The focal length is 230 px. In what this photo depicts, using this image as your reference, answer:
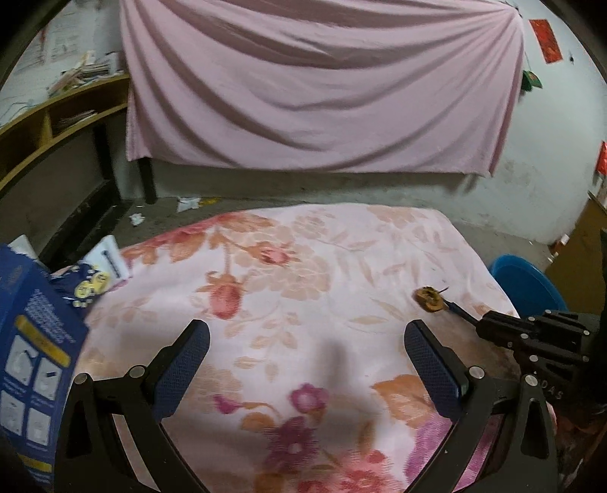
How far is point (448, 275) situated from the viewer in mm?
208

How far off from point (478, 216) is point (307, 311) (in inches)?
62.50

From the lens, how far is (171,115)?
2.214ft

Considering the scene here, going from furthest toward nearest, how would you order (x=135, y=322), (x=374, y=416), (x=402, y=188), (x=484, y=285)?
(x=402, y=188) → (x=484, y=285) → (x=135, y=322) → (x=374, y=416)

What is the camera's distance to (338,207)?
0.854ft

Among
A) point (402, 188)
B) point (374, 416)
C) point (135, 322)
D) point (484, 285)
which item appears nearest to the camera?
point (374, 416)

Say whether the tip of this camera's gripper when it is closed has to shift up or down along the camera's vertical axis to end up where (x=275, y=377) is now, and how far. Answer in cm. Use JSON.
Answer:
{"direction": "down", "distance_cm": 3.6}

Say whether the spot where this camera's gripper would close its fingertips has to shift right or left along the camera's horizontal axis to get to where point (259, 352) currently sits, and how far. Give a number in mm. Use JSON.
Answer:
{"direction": "left", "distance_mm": 28}

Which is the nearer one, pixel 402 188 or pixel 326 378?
pixel 326 378

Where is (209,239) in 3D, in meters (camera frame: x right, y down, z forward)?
(-0.086, -0.015, 0.200)

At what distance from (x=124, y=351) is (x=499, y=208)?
5.994 ft

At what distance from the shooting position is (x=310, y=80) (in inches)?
27.42

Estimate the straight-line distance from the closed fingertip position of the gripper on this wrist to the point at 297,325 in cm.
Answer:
2.9

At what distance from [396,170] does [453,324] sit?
37.14 inches

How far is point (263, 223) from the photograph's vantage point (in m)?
0.22

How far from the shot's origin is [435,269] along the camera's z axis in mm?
215

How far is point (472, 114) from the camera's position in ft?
2.33

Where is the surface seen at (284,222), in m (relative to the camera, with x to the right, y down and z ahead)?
(-0.020, -0.033, 0.228)

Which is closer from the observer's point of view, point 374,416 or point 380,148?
point 374,416

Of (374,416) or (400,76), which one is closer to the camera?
(374,416)

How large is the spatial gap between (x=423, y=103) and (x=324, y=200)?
2.237 ft

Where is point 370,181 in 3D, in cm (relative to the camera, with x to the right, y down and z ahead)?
(32.5, -36.5, 108.0)

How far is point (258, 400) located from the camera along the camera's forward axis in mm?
107

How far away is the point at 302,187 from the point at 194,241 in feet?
3.15

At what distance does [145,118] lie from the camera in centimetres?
65.2

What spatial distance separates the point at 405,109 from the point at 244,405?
104.8cm

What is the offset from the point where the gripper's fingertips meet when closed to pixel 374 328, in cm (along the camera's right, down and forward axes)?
(5.2, 1.9, 3.0)
